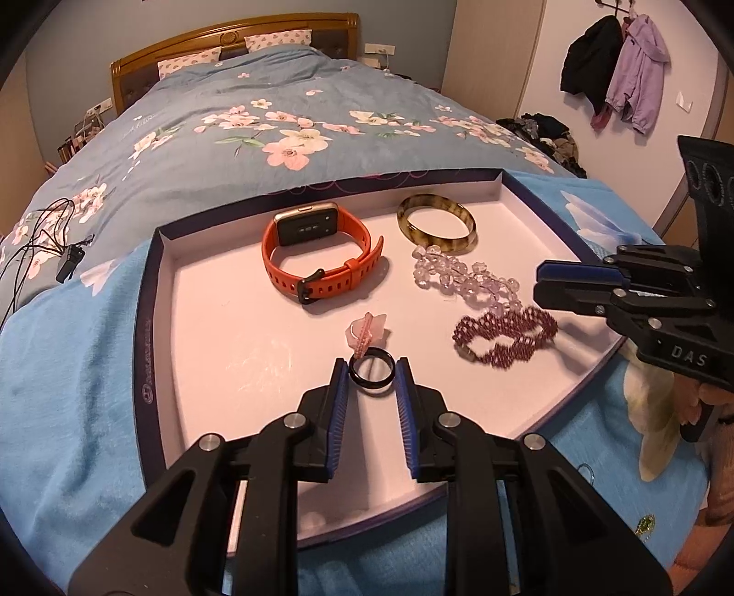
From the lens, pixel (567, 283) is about 120 millimetres away.
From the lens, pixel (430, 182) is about 214 millimetres away.
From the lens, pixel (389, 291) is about 164 millimetres away.
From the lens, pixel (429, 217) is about 213 millimetres away.
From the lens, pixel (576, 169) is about 1150 millimetres away.
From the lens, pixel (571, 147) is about 1138 millimetres away.
